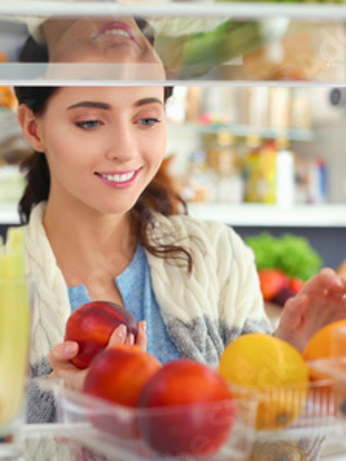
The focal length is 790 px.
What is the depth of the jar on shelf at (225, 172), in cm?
398.6
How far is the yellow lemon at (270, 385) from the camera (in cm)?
95.7
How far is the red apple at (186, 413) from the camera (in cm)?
80.4
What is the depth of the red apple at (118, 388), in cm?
86.9
